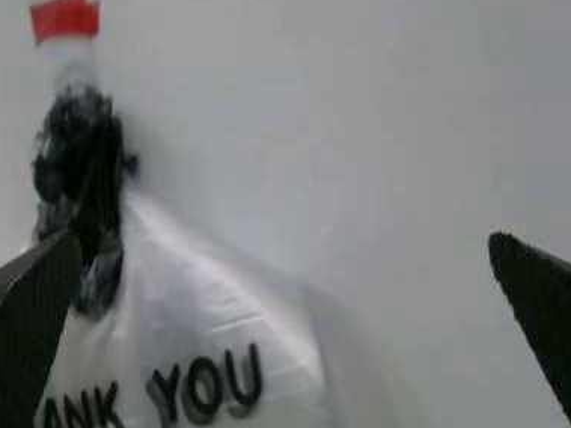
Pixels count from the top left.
Give me the depth of the surface at (341,89). I need it in cm. A rough figure will do.

36

How far apart are the surface at (271,125) and the surface at (33,8) in real space, point to point (cm)? A rough figure will do.

21

what is distance of the surface at (33,8) to the camera
I need it in cm. A rough figure will do.

38

Is the surface at (140,23) out past 20 cm from the camera? Return a boolean.

True

how far apart the surface at (217,210) and the surface at (341,89)
I need it in cm. A rough figure will do.

11

How much distance separates the camera from the surface at (514,68) (cm)? A rough figure will do.

35

